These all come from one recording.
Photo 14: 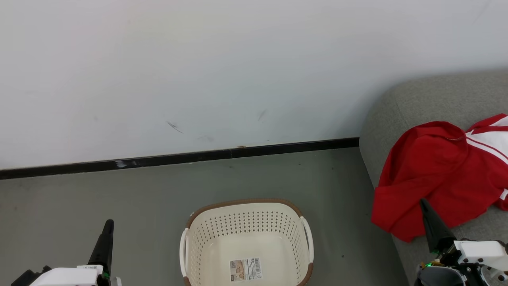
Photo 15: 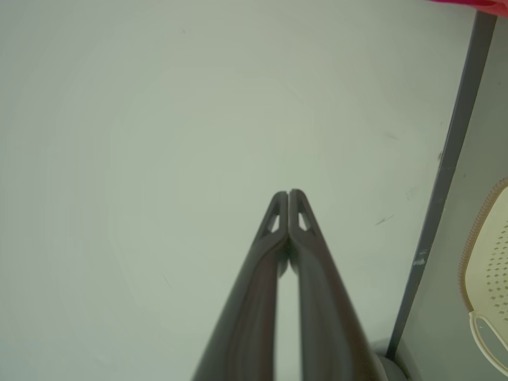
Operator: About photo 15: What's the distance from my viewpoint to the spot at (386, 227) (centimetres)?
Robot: about 72.7 centimetres
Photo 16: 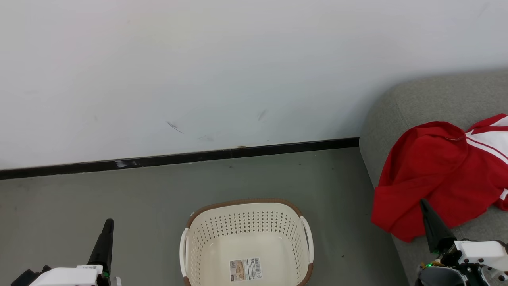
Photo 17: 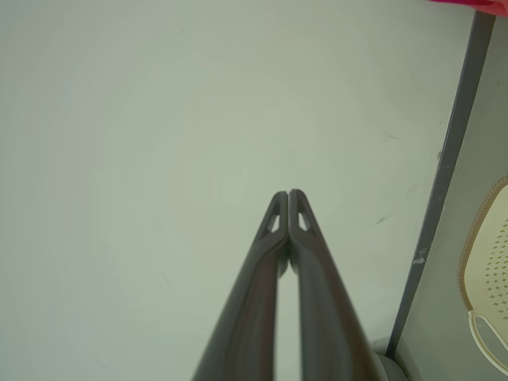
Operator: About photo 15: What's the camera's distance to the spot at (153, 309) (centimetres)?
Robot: about 87.3 centimetres
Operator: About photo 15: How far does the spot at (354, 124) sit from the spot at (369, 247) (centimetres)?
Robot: about 41.6 centimetres
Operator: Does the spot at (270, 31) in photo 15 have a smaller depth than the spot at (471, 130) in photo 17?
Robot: yep
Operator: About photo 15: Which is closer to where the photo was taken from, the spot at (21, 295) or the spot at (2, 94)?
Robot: the spot at (2, 94)
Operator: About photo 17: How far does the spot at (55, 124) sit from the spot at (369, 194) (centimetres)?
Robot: about 71.0 centimetres
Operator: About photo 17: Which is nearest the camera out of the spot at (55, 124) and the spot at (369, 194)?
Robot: the spot at (55, 124)
